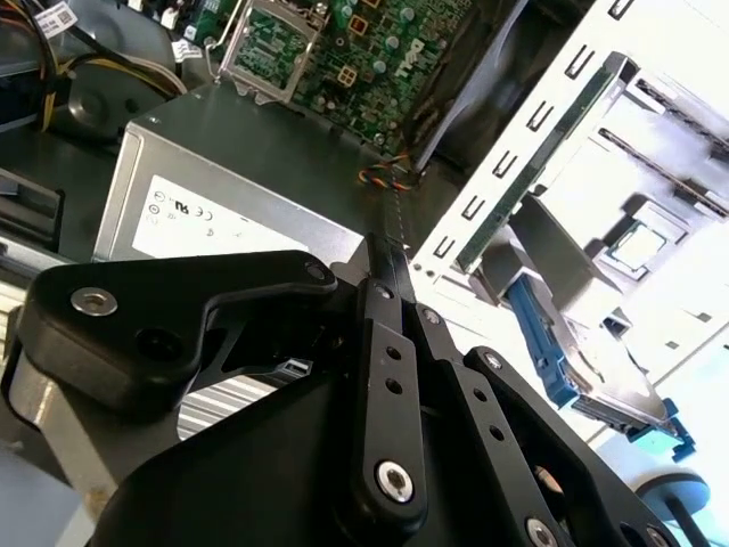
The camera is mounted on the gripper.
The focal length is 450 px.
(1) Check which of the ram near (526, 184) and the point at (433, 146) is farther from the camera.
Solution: ram near (526, 184)
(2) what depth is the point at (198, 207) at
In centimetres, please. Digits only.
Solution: 21.3
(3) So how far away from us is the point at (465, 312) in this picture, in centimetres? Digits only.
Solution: 43.4
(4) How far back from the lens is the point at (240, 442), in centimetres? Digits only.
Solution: 6.5
